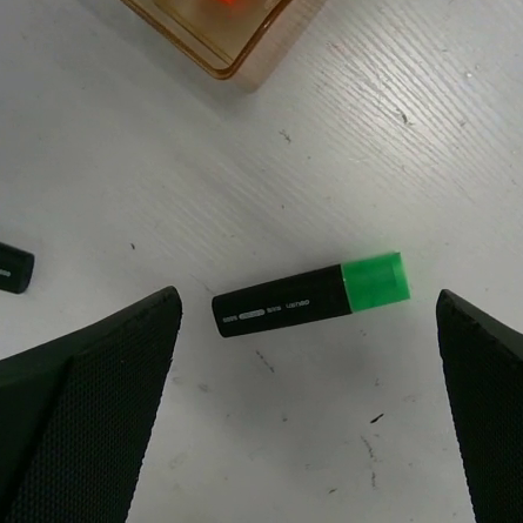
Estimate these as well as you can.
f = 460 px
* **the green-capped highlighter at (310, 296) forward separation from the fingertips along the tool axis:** 5.0 centimeters
